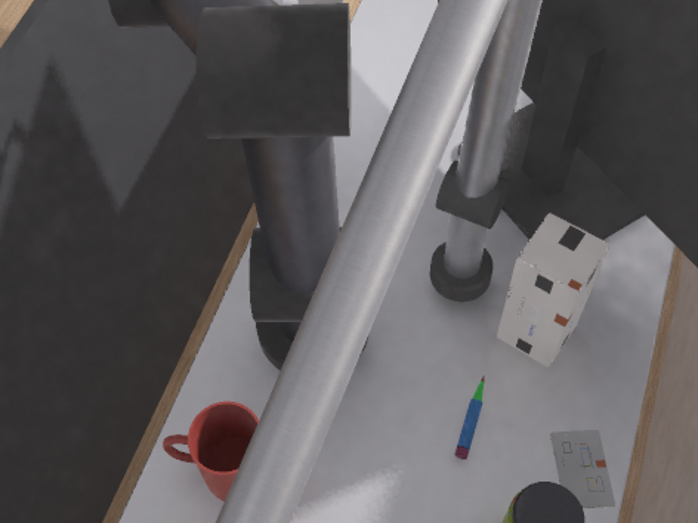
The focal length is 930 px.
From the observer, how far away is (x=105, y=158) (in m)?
1.501

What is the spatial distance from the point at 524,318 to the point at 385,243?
0.500 metres

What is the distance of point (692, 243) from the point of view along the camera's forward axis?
1051 millimetres

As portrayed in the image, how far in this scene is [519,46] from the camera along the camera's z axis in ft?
2.724

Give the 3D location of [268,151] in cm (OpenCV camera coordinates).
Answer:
(-6.7, -9.1, 76.1)

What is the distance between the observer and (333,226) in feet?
2.964

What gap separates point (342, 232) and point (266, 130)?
0.479ft

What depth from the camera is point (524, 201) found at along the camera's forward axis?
1225mm

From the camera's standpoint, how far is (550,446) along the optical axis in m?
1.076

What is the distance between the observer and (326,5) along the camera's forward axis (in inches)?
27.87

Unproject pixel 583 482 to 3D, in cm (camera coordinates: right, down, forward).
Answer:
(25.4, 24.1, 105.5)

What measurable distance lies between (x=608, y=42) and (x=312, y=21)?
0.429 meters

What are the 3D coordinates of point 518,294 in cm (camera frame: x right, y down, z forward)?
(18.2, 3.6, 103.1)

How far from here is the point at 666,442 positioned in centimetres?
182.5

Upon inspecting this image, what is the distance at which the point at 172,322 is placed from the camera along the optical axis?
79.83 inches
